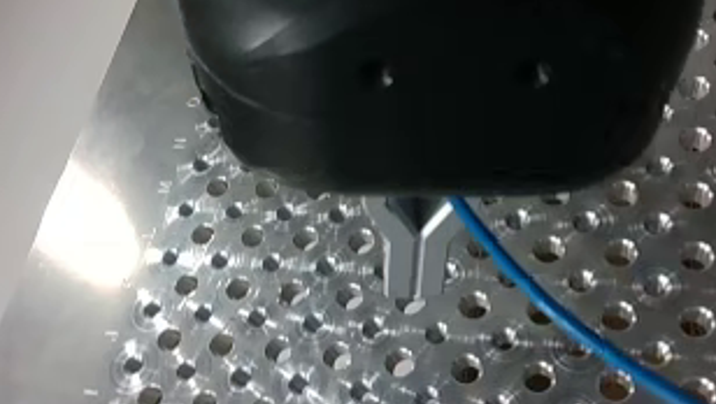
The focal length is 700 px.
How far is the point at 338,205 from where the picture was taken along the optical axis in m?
0.245

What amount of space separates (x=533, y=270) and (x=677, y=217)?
44 millimetres

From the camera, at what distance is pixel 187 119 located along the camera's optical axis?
0.938ft

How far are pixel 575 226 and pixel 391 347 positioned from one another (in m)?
0.067

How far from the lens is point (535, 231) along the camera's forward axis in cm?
21.9

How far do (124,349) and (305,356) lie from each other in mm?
66

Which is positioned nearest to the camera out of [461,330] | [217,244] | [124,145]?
[461,330]

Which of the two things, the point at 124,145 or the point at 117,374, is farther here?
the point at 124,145

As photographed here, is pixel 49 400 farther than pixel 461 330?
Yes

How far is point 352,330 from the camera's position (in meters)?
0.219

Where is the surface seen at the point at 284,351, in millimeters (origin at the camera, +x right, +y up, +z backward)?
(-23, -47, -222)

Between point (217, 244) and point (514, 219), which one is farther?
point (217, 244)

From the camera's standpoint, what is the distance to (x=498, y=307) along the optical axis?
20.9cm

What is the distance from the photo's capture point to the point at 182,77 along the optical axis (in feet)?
0.981

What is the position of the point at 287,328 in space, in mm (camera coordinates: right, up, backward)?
(-23, -41, -226)

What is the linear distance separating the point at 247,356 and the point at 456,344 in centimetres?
6.7

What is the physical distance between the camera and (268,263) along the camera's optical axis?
24.1cm

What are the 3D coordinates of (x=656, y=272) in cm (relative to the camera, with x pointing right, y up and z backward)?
(8.6, -2.0, -20.2)

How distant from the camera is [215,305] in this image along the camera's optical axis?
0.781 feet

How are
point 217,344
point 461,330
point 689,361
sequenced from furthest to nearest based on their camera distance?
point 217,344 > point 461,330 > point 689,361

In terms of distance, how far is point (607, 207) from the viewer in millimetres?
216

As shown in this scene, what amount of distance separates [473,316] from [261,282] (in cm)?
7.2

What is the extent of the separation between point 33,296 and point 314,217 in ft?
0.363
